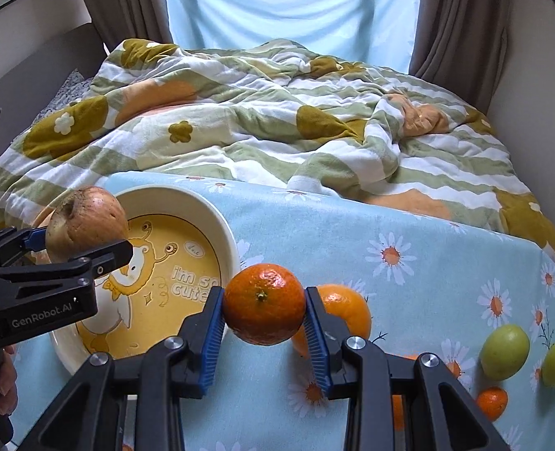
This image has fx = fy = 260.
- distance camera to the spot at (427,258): 22.5cm
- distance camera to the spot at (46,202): 49.2cm
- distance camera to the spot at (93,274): 11.7cm
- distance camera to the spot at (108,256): 13.4cm
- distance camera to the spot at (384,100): 62.0cm
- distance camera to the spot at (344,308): 15.4cm
